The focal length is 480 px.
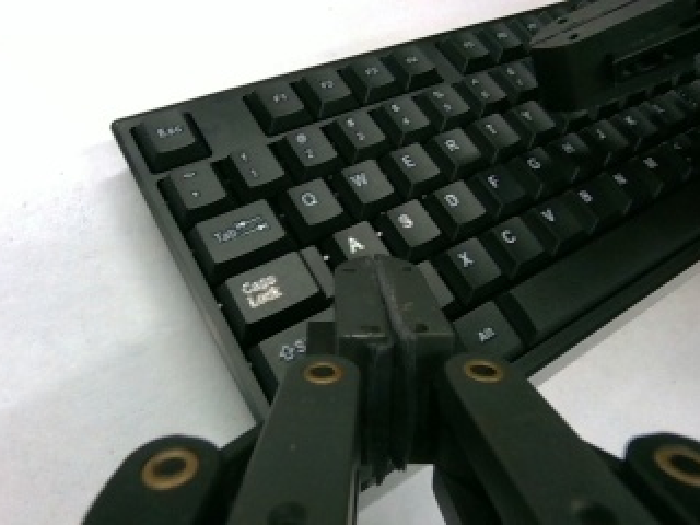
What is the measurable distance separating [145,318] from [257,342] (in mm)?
37

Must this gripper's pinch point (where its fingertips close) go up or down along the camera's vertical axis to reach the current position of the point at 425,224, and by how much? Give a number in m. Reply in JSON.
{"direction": "up", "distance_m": 0.019}

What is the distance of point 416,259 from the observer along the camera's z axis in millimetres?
144

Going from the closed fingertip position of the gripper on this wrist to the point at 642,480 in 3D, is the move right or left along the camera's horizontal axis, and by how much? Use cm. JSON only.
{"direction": "right", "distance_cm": 2.7}

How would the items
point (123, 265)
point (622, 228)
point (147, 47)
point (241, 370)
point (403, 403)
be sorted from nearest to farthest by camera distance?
point (403, 403)
point (241, 370)
point (123, 265)
point (622, 228)
point (147, 47)

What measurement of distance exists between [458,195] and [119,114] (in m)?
0.124

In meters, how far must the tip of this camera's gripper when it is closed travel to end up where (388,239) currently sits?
0.035

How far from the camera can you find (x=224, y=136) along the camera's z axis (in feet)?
0.494

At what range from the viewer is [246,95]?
0.526 feet

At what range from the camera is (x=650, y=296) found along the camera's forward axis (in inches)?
6.84

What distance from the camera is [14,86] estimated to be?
0.550 feet

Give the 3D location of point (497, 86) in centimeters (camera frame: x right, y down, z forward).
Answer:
(5.6, -6.7, 18.3)

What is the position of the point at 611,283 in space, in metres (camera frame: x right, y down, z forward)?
(0.083, 0.007, 0.152)

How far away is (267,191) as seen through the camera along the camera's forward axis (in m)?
0.142

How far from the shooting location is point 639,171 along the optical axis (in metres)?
0.178

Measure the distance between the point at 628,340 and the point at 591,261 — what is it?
1.35 inches

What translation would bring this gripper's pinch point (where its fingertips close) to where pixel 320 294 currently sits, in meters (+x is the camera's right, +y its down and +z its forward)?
(-0.014, 0.001, 0.015)

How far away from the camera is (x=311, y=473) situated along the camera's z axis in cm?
5.0

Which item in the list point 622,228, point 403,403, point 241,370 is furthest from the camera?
point 622,228

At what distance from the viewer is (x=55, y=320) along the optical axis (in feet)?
0.428

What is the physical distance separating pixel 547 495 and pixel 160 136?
136 millimetres

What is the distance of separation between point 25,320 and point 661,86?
0.257 metres

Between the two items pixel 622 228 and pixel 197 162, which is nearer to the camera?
pixel 197 162

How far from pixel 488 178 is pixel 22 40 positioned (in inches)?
7.23

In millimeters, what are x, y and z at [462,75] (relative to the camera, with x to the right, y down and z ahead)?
(45, -74, 190)

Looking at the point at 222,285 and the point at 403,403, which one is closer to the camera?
the point at 403,403
